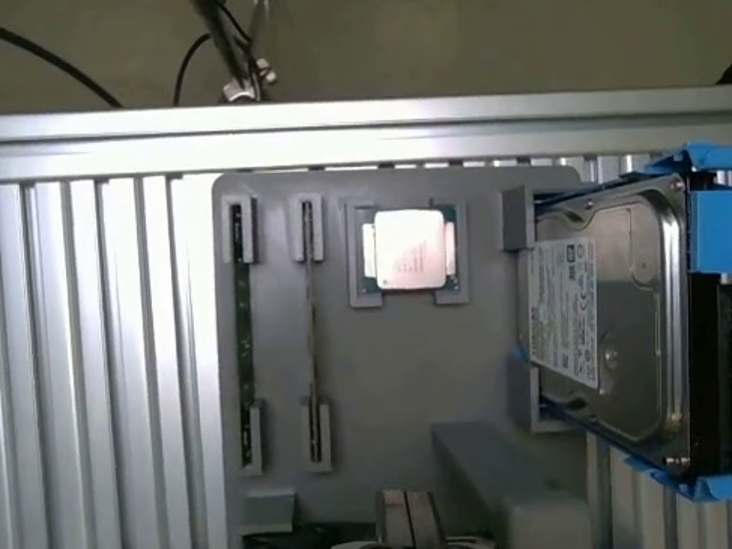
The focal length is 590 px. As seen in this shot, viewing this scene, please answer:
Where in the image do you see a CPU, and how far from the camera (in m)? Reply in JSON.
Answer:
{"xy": [409, 248], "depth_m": 0.319}

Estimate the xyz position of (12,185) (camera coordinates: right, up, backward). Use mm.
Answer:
(-195, 49, -321)

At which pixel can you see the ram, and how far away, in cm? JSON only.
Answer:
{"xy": [311, 321], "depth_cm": 32.5}

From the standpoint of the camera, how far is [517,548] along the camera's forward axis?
0.198 meters

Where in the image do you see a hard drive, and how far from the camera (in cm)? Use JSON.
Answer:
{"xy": [612, 328], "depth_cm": 22.7}

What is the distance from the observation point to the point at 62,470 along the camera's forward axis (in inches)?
12.81

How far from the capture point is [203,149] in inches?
12.99

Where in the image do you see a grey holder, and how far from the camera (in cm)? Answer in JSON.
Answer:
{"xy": [477, 366], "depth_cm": 33.6}

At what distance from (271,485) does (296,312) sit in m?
0.097

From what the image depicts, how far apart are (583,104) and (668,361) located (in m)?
0.201

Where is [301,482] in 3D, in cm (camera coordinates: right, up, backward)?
(-3.6, -11.6, -32.7)

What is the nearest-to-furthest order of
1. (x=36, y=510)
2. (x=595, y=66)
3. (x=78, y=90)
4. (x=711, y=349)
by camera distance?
(x=711, y=349)
(x=36, y=510)
(x=78, y=90)
(x=595, y=66)

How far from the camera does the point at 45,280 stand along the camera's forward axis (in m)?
0.324

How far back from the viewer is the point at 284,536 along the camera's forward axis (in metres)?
0.286

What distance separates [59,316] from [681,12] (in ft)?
4.460

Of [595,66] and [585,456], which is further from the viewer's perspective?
[595,66]

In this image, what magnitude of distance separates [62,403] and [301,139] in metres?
0.200

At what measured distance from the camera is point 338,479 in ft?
1.079

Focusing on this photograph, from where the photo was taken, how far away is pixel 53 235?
1.062 ft

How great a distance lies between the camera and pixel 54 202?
323 millimetres

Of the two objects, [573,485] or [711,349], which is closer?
[711,349]
